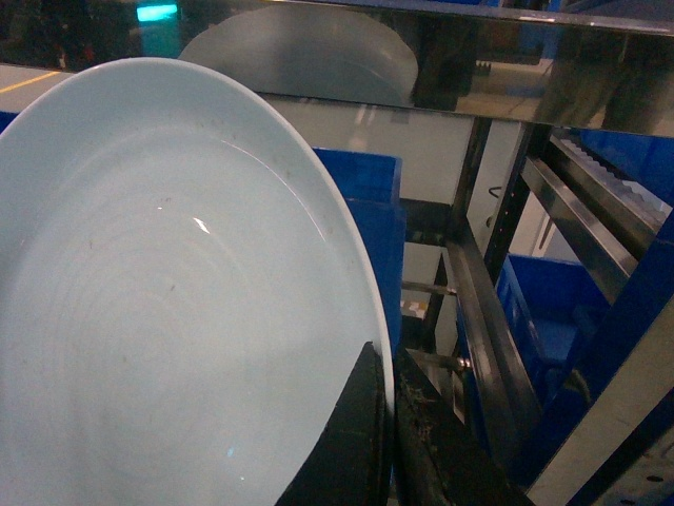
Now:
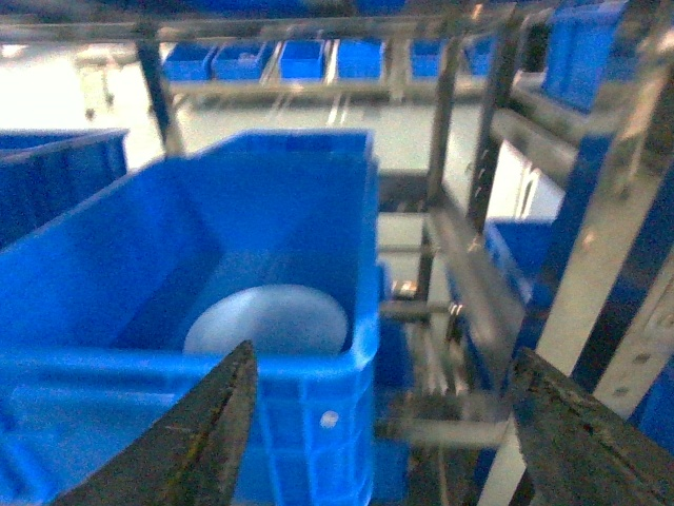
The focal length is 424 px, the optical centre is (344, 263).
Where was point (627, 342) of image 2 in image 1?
[640, 463]
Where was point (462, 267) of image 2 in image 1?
[473, 314]
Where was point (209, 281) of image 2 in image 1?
hidden
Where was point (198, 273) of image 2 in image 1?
hidden
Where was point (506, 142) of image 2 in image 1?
[533, 193]
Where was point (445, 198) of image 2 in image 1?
[465, 237]
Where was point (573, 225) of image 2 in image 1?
[605, 365]
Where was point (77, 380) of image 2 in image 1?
hidden
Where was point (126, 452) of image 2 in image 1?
on the gripper
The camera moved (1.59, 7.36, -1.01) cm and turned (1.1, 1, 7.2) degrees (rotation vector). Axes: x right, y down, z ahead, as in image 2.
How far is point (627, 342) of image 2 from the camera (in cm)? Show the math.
Match in image 1: (640, 463)
Lens distortion: small
Corrected for the turn = (640, 463) rotated by (-1.1, -1, -7.2) degrees = (655, 432)
Parallax in y = 432 - 342 = 90 px
Pixels from centre = 432 - 263 = 169 px
Depth = (focal length * move down - pixels from centre * move ahead) / parallax = (424 * 7.36 - 169 * (-1.01)) / 90 = (3120.64 - (-170.69)) / 90 = 3291.33 / 90 = 36.6 cm
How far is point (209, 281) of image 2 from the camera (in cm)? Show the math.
Match in image 1: hidden, so can't triangulate
Estimated depth: about 62.7 cm
